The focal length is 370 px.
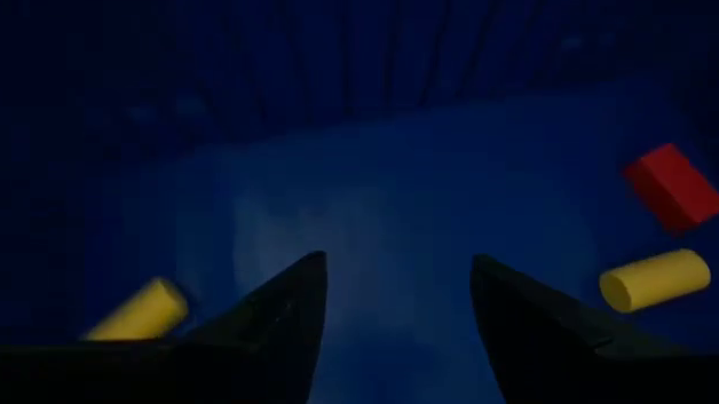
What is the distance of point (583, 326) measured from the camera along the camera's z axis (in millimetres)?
62

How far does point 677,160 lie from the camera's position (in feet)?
0.905

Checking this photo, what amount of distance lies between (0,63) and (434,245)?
0.943ft

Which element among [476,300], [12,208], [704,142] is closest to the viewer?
[476,300]

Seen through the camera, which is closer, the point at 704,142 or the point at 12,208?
the point at 12,208

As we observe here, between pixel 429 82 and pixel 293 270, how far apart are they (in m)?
0.234

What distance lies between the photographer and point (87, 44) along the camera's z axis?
202 millimetres

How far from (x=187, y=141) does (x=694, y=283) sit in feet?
1.261

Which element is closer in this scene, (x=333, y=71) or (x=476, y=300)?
(x=476, y=300)

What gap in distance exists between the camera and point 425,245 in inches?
11.16

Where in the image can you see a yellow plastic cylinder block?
(656, 278)

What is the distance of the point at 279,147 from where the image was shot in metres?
0.311

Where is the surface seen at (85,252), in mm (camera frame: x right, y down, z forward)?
(-205, 38, 276)

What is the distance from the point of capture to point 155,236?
0.286 m

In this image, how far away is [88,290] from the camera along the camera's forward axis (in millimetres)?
271

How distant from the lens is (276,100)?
0.270 m

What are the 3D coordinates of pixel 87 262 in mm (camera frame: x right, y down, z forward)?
(-205, 46, 277)

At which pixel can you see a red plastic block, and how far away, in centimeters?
(674, 185), 26.8 centimeters

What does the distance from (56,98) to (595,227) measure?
1.284 ft
